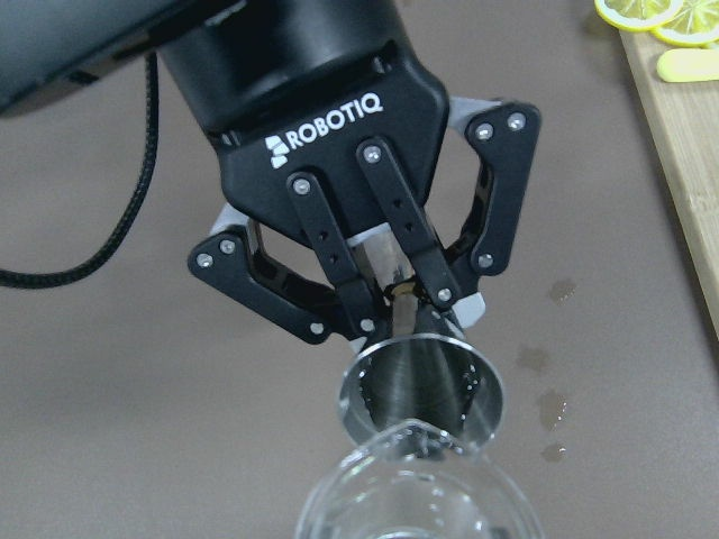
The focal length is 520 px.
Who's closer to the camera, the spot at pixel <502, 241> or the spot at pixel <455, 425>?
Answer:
the spot at pixel <455, 425>
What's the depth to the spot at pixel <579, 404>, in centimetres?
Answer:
34.6 centimetres
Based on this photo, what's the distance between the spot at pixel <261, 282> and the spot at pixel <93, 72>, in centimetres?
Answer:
9.7 centimetres
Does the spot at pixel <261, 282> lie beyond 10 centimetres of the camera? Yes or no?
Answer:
yes
